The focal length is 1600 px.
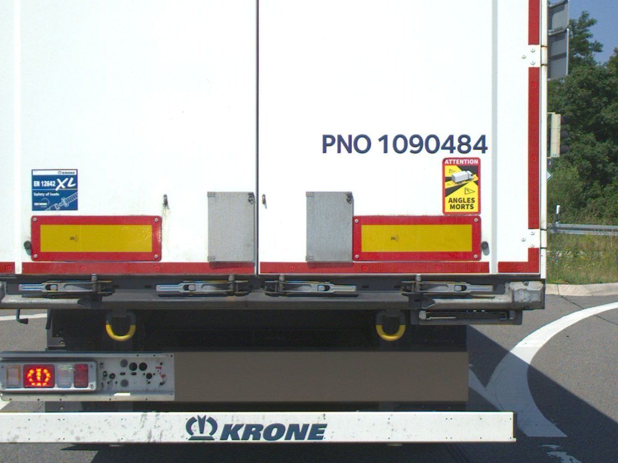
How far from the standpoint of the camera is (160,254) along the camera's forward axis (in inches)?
274

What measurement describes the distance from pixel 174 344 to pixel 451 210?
8.93 ft

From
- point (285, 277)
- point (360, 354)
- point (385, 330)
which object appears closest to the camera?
point (285, 277)

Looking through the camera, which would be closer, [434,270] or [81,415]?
[434,270]

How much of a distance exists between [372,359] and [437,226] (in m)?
2.40

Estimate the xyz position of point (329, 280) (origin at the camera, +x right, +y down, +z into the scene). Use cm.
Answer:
(9, 21, 697)

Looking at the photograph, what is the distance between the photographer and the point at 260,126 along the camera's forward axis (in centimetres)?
730

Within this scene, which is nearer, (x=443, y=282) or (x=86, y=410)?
(x=443, y=282)

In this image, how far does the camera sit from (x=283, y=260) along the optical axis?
24.1ft

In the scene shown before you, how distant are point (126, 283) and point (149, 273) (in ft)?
0.36

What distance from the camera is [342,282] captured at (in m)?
6.97

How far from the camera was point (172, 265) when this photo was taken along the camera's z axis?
23.0ft

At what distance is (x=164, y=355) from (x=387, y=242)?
9.51 feet

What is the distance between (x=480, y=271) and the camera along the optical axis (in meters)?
7.02

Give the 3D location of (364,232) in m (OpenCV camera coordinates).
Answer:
(0.24, 0.00, 7.02)

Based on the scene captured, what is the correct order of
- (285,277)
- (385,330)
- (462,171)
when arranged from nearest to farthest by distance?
(285,277), (462,171), (385,330)

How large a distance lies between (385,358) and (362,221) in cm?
174

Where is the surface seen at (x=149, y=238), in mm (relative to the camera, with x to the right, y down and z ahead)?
(-693, 29, 6942)

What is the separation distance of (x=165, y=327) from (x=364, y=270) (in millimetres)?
2249

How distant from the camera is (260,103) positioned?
7.37 meters

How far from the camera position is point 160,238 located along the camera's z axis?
22.9 feet

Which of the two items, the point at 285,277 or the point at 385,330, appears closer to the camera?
the point at 285,277

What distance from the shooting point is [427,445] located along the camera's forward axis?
7636 mm
